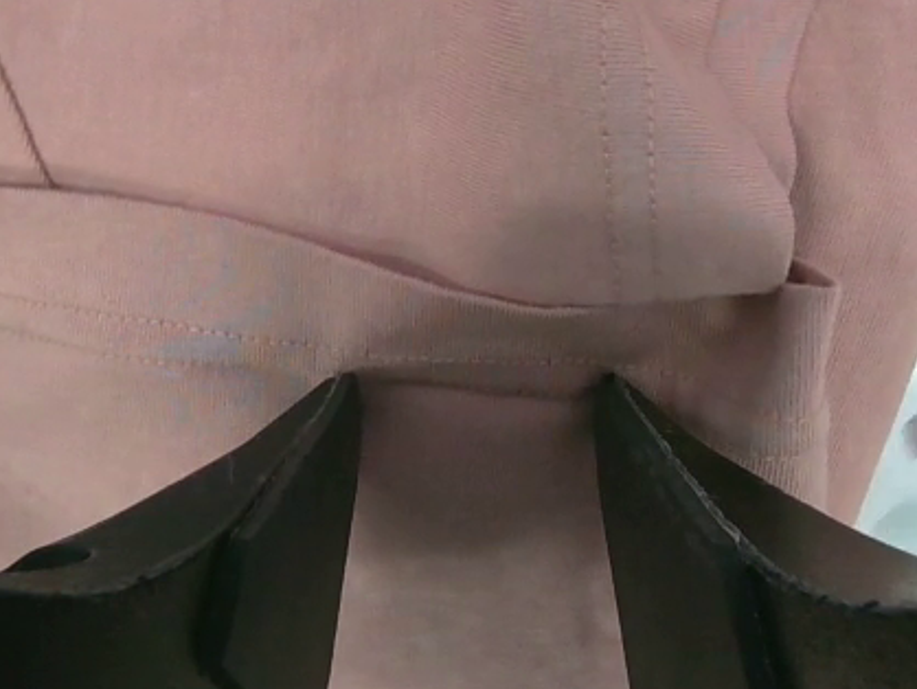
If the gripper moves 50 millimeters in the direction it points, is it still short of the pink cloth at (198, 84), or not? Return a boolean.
False
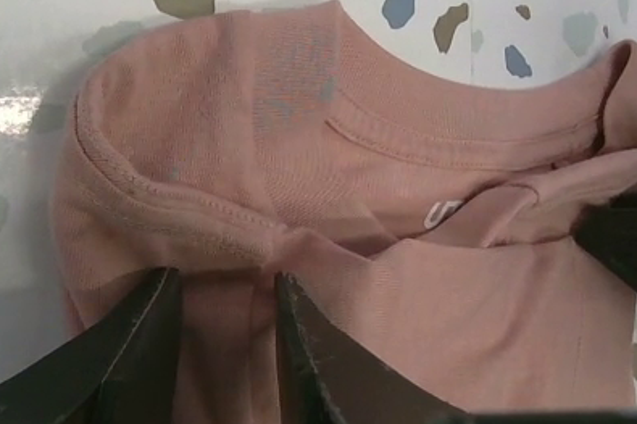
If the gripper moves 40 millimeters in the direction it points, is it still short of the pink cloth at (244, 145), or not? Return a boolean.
False
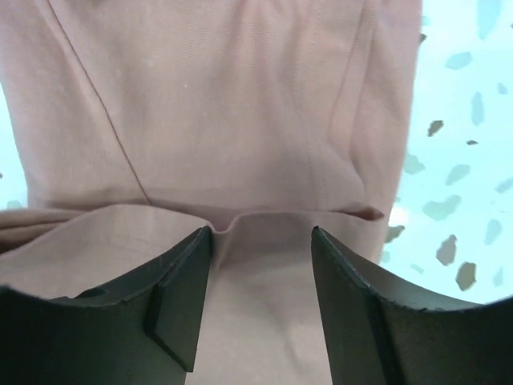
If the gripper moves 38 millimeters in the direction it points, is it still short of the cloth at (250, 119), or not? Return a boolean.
True
